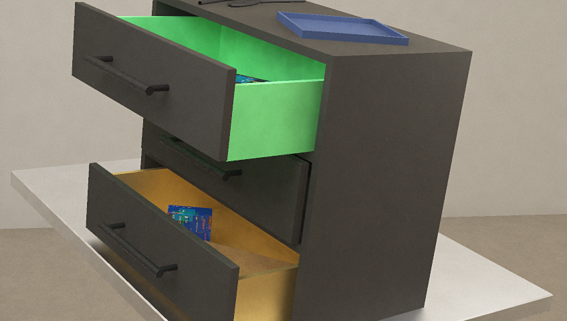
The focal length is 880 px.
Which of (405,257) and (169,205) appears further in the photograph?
(169,205)

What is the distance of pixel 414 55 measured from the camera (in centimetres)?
109.0

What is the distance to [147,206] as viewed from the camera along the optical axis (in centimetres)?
119.5

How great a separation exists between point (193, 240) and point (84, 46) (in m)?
0.326

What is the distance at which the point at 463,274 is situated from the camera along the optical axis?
4.586ft

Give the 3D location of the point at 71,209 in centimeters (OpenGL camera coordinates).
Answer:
(-35.1, -8.1, -145.4)

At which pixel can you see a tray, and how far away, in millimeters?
(341, 29), 1179 millimeters

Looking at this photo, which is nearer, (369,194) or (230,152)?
(230,152)

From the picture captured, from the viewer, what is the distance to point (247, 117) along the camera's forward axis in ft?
3.239

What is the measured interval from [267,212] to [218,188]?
0.371 feet

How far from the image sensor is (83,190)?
5.049ft

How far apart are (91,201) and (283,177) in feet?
1.261

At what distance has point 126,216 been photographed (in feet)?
4.095

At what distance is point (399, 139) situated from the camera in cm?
112.3

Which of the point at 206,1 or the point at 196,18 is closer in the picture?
the point at 206,1

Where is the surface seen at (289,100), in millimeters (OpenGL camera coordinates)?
(7, 69, -1017)

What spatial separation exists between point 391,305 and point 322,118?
0.331 m

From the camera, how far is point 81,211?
4.763 feet
